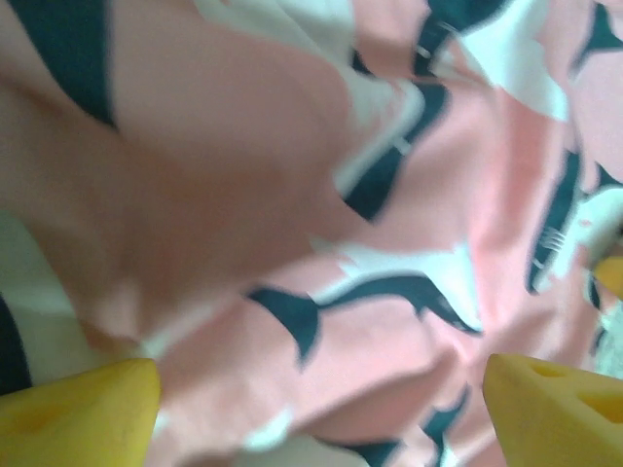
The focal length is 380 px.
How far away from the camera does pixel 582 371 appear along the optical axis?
78 mm

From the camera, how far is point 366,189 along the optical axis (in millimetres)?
130

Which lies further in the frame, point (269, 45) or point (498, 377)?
point (269, 45)

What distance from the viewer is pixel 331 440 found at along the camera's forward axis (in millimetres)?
148

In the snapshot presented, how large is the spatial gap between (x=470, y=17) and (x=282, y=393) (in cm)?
16.3

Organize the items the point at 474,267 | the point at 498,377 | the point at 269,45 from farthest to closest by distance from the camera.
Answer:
the point at 474,267, the point at 269,45, the point at 498,377

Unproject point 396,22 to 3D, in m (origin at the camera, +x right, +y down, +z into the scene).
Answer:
(0.029, -0.075, 0.133)

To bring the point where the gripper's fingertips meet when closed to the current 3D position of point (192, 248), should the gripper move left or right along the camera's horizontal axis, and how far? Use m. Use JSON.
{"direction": "left", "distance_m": 0.036}

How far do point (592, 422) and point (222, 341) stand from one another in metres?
0.088

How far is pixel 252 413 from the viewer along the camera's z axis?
12.0cm

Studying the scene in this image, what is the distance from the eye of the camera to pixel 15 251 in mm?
83

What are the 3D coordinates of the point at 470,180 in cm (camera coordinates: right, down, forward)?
(6.3, -2.2, 15.4)

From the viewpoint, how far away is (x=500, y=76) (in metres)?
0.168

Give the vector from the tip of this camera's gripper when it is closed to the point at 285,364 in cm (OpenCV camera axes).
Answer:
(-1.1, 0.9, 3.2)

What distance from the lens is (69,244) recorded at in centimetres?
8.9

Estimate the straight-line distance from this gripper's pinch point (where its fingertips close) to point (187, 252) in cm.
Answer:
4.8

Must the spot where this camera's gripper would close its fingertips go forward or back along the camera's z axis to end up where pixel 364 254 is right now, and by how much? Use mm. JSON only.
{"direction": "forward", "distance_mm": 43}

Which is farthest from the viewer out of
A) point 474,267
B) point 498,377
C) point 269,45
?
point 474,267

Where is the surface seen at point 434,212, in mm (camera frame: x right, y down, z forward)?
(46, -8, 146)

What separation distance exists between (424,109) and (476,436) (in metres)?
0.191

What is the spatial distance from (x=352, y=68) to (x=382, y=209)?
1.92 inches

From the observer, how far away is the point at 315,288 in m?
0.128

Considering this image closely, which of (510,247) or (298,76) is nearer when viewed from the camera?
(298,76)

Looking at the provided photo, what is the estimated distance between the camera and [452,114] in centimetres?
14.3

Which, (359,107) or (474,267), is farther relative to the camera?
(474,267)

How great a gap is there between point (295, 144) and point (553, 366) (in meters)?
0.087

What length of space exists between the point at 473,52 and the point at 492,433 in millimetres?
212
